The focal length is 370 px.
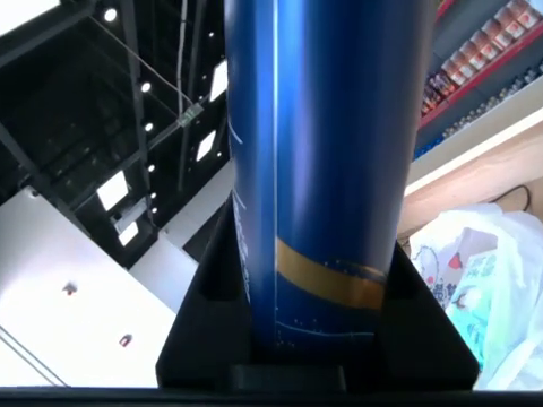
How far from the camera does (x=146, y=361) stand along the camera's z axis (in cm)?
370.1

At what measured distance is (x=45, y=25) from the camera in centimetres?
335.6

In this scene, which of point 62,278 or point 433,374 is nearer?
point 433,374

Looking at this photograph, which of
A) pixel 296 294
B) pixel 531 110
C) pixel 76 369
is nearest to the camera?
pixel 296 294

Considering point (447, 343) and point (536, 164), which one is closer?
point (447, 343)

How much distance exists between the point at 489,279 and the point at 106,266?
13.284 feet

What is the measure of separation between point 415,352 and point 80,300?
4.329m

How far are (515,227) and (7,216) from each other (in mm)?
4673

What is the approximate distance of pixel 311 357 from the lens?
0.234ft

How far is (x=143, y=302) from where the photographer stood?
3.924 metres

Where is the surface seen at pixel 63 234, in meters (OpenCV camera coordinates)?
(-2.255, 0.338, 4.022)

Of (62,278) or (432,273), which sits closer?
(432,273)

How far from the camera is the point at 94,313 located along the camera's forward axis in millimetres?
3775

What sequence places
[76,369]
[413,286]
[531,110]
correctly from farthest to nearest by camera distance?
1. [76,369]
2. [531,110]
3. [413,286]

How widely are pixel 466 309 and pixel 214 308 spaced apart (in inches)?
22.17

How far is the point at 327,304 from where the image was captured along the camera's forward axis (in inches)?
2.59

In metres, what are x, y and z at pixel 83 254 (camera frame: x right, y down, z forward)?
(-2.024, 0.554, 3.983)

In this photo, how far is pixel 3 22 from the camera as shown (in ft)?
9.698

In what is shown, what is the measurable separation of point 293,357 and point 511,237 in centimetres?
53.2

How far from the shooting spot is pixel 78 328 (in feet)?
12.098

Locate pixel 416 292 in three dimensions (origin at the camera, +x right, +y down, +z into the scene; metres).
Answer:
(0.033, 0.020, 0.083)

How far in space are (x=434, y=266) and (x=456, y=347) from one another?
66.7 cm

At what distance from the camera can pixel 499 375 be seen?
442mm
